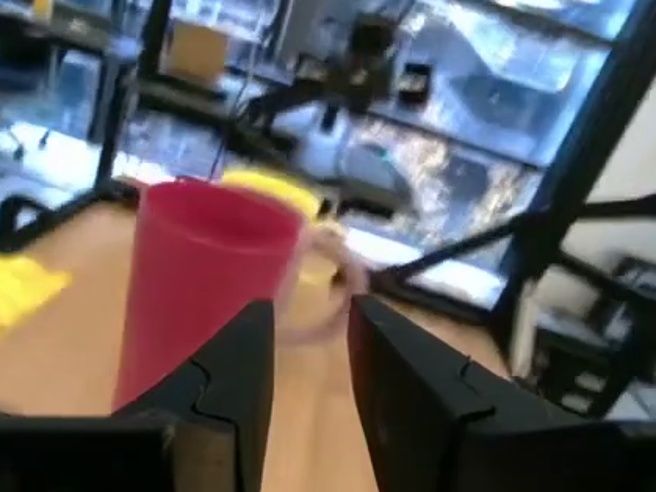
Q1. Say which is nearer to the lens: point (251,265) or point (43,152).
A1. Point (251,265)

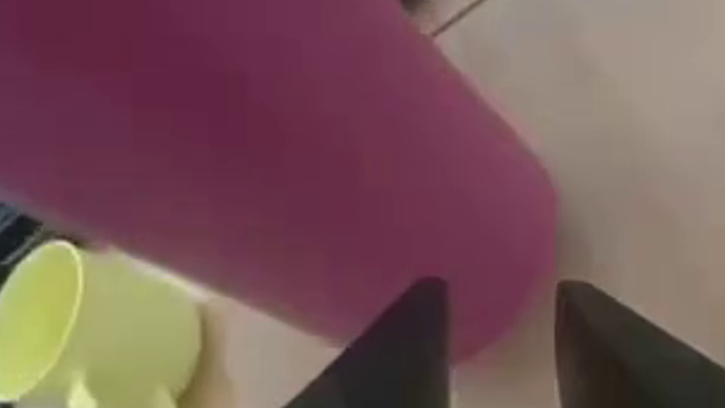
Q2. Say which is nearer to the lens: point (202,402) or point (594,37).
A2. Point (594,37)

